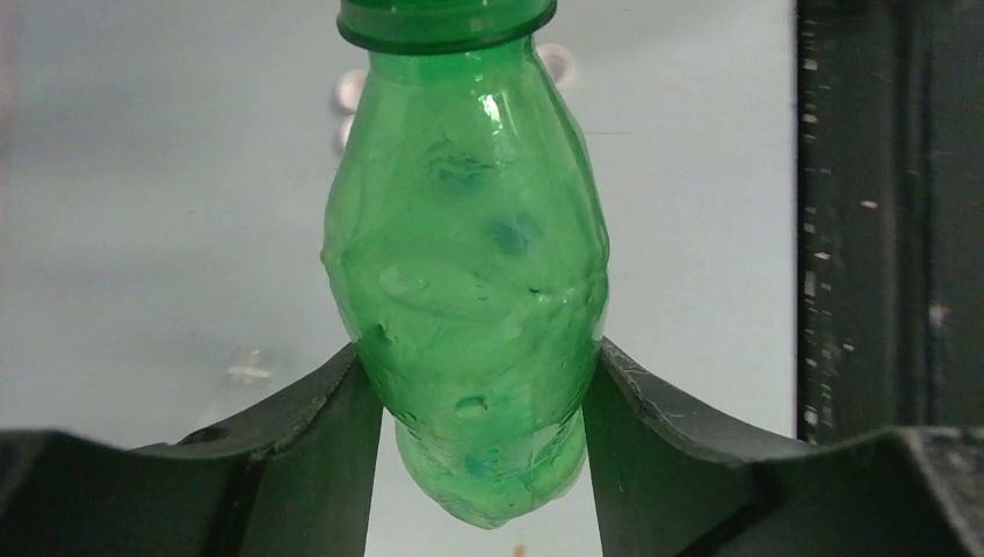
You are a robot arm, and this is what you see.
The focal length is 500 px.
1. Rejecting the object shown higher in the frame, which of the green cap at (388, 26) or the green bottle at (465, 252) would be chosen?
The green bottle
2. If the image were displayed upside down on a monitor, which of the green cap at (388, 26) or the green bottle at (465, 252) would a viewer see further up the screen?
The green bottle
